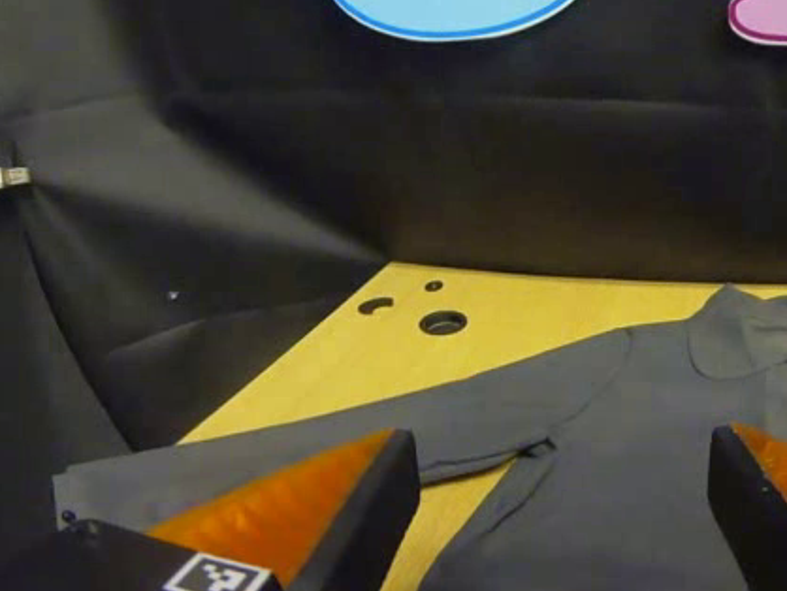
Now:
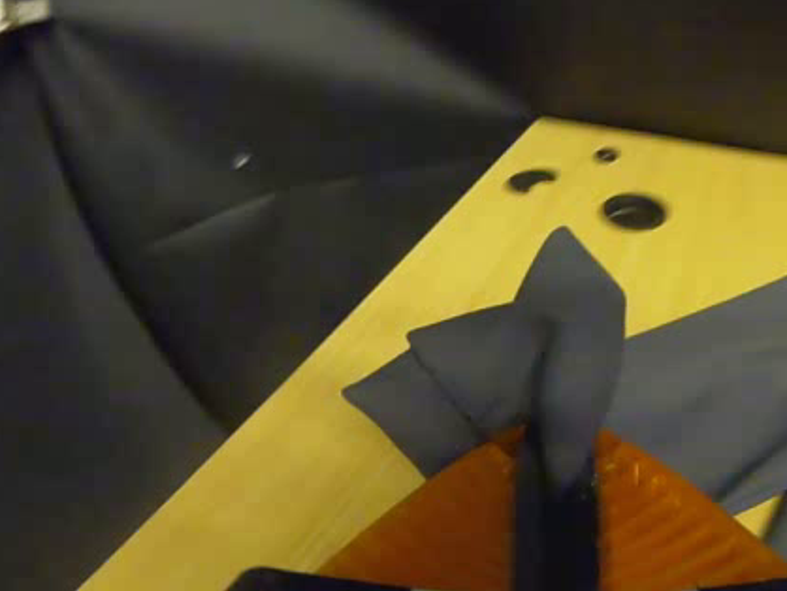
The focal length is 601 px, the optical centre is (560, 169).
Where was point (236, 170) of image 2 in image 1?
[171, 301]
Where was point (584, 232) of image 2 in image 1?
[403, 339]
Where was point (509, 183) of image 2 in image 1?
[358, 309]
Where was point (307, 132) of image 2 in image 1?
[219, 273]
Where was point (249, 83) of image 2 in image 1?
[176, 237]
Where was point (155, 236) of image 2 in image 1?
[113, 346]
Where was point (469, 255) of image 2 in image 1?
[320, 358]
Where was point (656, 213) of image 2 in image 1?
[459, 323]
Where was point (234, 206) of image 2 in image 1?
[171, 327]
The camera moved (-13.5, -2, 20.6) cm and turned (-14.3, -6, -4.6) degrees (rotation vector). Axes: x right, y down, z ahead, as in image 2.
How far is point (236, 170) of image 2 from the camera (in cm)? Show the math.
Same point in image 1: (171, 301)
Lens distortion: too large to triangulate
Estimated depth ≈ 54.3 cm
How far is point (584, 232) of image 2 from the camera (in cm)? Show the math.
Same point in image 1: (403, 339)
Lens distortion: too large to triangulate
Estimated depth ≈ 48.4 cm
